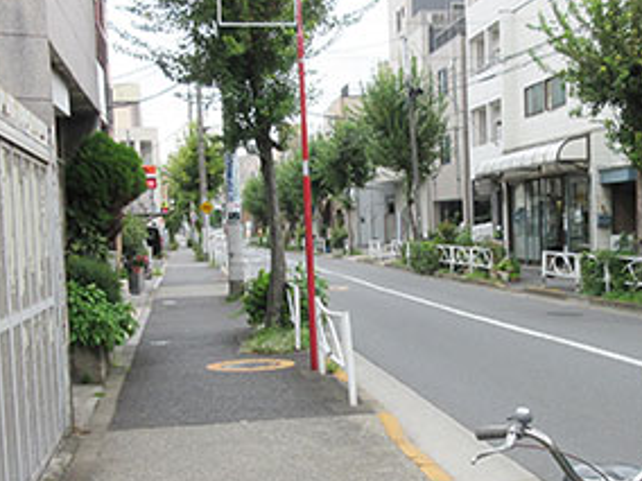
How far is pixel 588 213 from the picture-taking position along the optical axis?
94.1ft

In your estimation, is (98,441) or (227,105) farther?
(227,105)

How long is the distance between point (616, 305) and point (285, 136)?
842 cm

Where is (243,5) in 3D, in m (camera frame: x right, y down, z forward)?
(-1.05, -3.21, 13.65)

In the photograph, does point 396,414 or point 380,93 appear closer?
point 396,414

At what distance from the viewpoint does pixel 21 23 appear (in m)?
9.41

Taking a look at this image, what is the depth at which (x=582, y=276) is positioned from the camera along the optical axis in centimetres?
2140

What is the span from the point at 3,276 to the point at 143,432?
3.14 metres

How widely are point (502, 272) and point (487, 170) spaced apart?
703 cm

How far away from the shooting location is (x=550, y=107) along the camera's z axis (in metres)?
30.4

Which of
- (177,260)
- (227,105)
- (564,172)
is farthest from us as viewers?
(177,260)

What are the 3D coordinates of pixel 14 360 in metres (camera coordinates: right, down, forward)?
(-1.84, 0.73, 5.98)

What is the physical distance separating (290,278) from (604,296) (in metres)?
7.56

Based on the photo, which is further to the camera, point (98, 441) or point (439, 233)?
point (439, 233)

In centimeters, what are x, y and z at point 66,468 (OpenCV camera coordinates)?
(-190, 172, 734)

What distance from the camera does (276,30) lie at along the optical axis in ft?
44.5

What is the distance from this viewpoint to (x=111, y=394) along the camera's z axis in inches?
420

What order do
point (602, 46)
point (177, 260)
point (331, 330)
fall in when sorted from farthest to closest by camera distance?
point (177, 260) → point (602, 46) → point (331, 330)

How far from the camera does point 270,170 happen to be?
14.8 metres

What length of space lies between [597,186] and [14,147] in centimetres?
2341

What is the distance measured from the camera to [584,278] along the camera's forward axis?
2120 cm

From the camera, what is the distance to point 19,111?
6.48 meters

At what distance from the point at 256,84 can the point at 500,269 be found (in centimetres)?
1479
